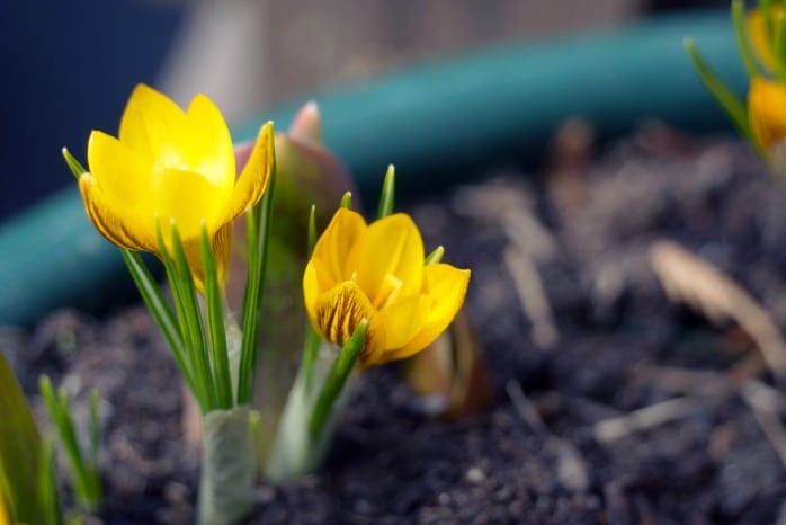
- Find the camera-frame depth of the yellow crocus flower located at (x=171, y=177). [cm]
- 30.7 cm
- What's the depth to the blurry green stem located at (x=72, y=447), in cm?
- 37.3 cm
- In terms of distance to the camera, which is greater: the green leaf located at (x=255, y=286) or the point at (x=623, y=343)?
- The point at (x=623, y=343)
